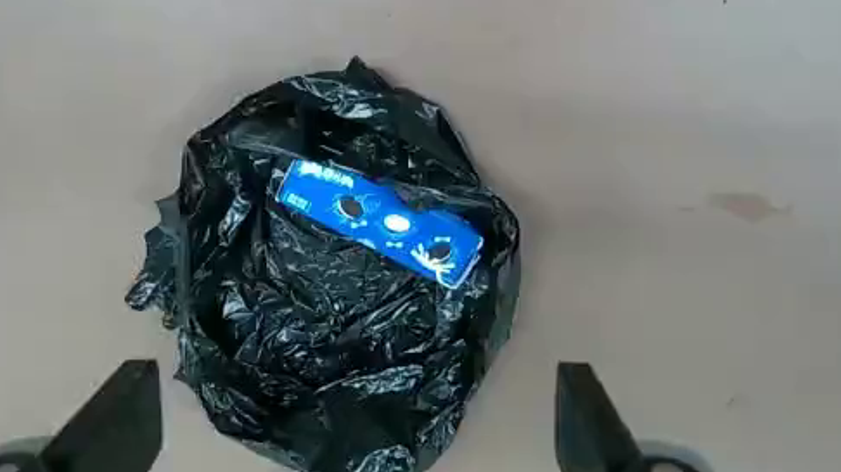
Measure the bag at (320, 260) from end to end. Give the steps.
Physical span: about 36.1 cm
Opposite edges: (218, 118), (451, 440)
Apparent span = sqrt((451 - 218)^2 + (440 - 118)^2) = 397 px
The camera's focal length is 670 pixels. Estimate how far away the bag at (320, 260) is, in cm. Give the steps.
Distance = focal length * physical span / apparent span = 670 * 36.1 / 397 = 60.9 cm
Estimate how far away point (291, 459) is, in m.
0.606
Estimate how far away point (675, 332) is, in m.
0.659
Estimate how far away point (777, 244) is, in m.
0.641
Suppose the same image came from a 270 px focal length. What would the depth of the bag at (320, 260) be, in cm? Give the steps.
Distance = focal length * physical span / apparent span = 270 * 36.1 / 397 = 24.6 cm
